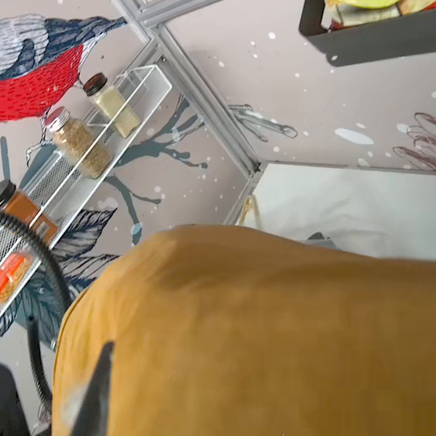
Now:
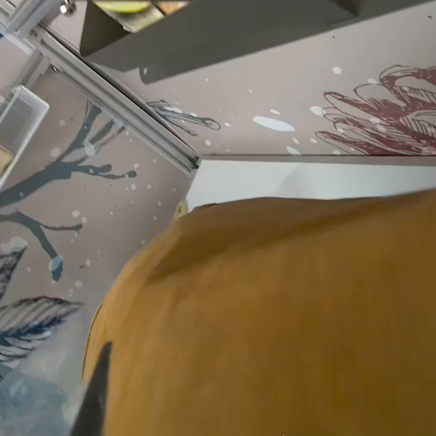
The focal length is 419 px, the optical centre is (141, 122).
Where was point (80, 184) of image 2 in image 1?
[164, 164]
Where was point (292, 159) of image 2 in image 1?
[359, 169]
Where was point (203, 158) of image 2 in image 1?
[268, 163]
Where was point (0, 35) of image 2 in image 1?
[125, 22]
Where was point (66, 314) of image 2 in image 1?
hidden
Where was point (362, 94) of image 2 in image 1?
out of view
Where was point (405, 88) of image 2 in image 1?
out of view
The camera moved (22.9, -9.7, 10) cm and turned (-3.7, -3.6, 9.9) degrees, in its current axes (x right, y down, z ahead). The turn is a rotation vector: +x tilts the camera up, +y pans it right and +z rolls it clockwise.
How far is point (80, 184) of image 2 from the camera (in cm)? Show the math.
In image 1: (164, 164)
Lens distortion: small
With the camera's turn undone = (164, 164) rotated by (3.7, 3.6, -9.9) degrees = (195, 130)
Parallax in x = 195 - 80 = 115 px
Pixels from centre = 195 - 141 = 54 px
Depth = (focal length * move right - pixels from centre * move ahead) / parallax = (419 * 22.9 - 54 * 10) / 115 = (9595.1 - 540) / 115 = 9055.1 / 115 = 78.7 cm
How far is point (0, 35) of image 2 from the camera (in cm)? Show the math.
In image 1: (125, 22)
Lens distortion: small, but non-square pixels can throw off triangulation
Estimated depth: about 73.0 cm
